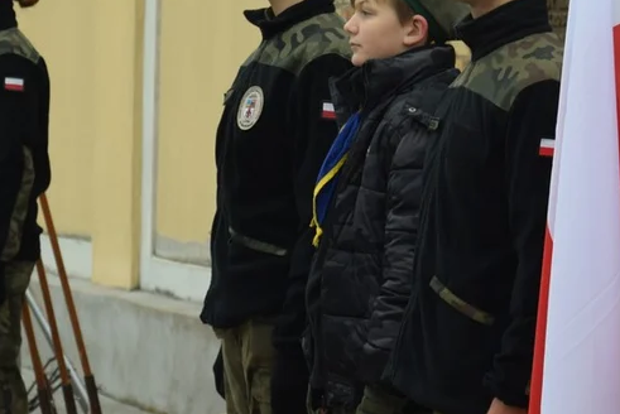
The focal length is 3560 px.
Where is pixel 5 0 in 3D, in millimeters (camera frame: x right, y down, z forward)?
(-1034, -702, 12126)

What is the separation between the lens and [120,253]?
18341 millimetres

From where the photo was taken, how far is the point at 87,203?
64.3ft

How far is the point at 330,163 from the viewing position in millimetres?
8267

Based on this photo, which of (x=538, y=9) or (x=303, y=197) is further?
(x=303, y=197)

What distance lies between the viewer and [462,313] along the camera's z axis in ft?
23.4

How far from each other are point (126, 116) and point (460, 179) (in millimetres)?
11348

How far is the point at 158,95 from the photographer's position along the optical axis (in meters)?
18.2

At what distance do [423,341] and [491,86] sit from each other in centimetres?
54

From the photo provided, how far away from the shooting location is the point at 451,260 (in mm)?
7139

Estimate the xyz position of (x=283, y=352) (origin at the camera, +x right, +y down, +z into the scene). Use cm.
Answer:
(-6, 36, 870)

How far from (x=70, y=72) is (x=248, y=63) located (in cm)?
1095

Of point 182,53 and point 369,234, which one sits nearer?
point 369,234

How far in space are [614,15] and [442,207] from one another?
554 millimetres

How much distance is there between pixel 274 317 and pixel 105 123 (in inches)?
393

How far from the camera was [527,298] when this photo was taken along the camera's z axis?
7005 millimetres

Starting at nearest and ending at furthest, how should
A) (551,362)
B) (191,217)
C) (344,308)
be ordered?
(551,362) → (344,308) → (191,217)

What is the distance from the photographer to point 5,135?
11.6 meters

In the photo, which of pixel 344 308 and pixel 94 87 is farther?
pixel 94 87

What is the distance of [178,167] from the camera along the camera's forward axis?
58.3 feet

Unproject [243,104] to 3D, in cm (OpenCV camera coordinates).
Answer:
(-17, -26, 902)

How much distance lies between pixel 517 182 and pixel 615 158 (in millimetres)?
364

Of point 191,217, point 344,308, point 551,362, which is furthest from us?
point 191,217
